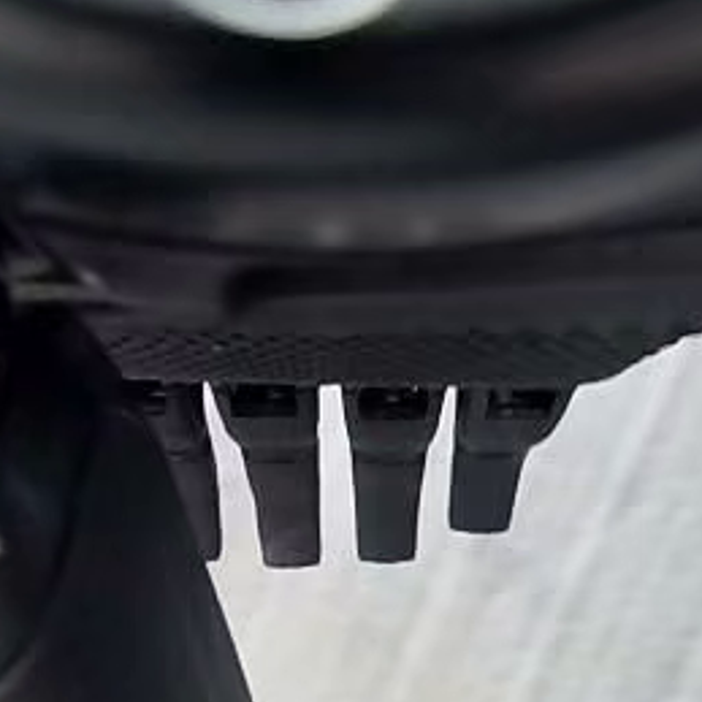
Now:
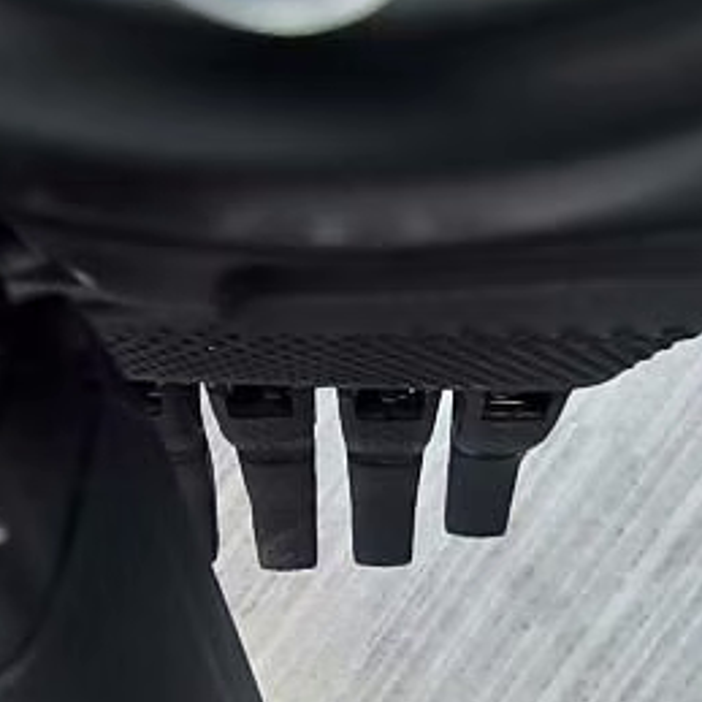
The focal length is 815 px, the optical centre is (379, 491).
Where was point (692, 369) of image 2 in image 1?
hidden
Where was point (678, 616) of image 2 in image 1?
[652, 556]
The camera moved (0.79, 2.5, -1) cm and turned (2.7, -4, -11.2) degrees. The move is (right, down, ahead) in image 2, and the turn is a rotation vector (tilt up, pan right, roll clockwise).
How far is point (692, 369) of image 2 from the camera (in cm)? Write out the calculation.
In image 1: hidden, so can't triangulate
Depth by eye ≈ 57.6 cm
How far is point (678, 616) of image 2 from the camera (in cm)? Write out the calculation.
In image 1: (652, 556)
Lens distortion: small
Corrected for the turn = (652, 556) rotated by (-2.7, 4, 11.2) degrees = (696, 656)
Parallax in y = 656 - 616 = 40 px
Pixels from centre = 656 - 491 = 165 px
Depth = (focal length × move down - pixels from centre × move ahead) / parallax = (815 × 2.5 - 165 × (-1)) / 40 = (2037.5 - (-165)) / 40 = 2202.5 / 40 = 55.1 cm
